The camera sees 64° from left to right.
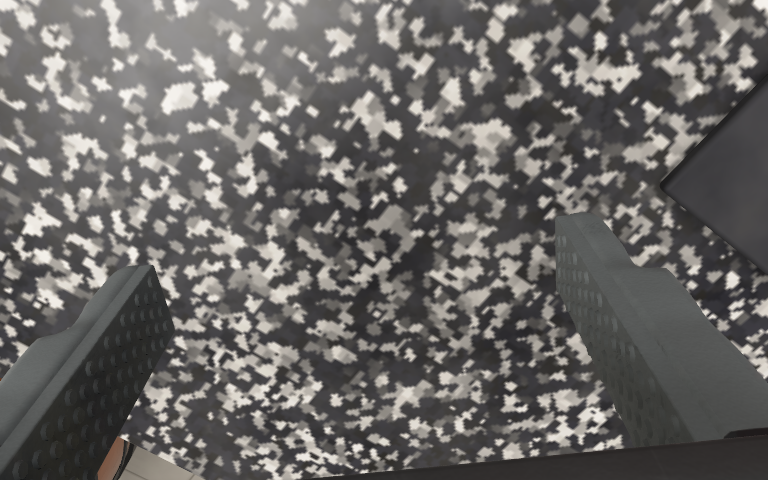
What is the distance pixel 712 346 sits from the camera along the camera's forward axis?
0.094m

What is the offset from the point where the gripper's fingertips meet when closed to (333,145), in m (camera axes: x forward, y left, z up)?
(0.048, 0.010, 0.040)

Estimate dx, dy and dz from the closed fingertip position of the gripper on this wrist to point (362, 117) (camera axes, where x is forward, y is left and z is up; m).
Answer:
(0.044, 0.000, 0.048)

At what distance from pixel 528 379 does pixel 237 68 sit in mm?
157

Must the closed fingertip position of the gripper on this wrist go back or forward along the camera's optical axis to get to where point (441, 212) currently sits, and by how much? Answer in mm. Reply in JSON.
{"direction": "forward", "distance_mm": 58}

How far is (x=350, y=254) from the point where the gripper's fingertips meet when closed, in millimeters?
65

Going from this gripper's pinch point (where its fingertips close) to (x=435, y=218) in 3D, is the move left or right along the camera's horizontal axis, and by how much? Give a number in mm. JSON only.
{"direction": "right", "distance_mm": 25}

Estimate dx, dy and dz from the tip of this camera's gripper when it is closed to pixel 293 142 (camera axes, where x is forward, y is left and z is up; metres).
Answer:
(0.048, 0.023, 0.041)

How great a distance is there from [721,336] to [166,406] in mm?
213

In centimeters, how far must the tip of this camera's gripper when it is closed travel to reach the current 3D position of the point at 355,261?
6.6

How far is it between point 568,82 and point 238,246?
4.84 inches

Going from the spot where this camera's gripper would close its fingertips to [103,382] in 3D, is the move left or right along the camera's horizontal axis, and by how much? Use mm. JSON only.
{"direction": "left", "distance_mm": 48}

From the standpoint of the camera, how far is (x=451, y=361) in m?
0.237

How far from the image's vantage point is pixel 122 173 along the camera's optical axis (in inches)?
8.06

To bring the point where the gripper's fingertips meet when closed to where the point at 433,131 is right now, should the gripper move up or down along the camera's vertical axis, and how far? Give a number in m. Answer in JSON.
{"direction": "up", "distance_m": 0.044}

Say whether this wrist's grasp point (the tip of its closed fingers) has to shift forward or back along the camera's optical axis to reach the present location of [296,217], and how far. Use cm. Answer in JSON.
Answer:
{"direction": "forward", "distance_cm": 5.9}

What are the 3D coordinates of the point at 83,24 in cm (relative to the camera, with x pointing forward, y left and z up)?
(18.5, 9.1, 6.5)

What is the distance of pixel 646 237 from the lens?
0.214 m

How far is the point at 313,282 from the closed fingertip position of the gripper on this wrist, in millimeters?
73

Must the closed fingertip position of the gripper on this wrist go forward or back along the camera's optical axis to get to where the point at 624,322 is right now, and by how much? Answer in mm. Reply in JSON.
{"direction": "back", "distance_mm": 49}
